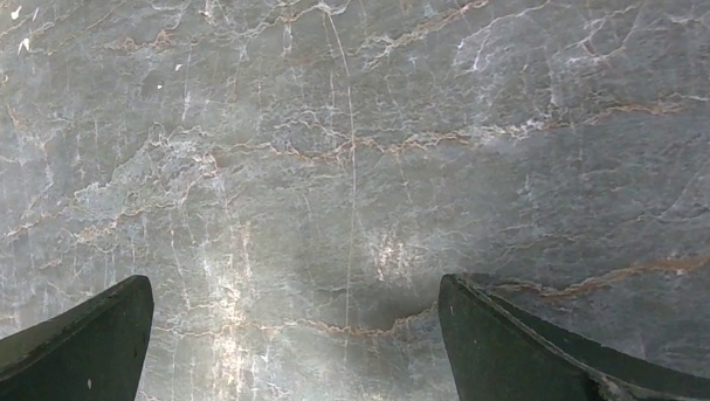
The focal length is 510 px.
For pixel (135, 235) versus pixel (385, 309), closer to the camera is pixel (385, 309).
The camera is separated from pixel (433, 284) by 0.16 metres.
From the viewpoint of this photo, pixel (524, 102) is 0.15 metres away.
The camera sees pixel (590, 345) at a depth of 0.09 metres.
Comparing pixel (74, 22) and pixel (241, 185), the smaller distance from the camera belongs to pixel (241, 185).
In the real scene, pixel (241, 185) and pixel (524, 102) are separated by 0.11 metres, point to point.
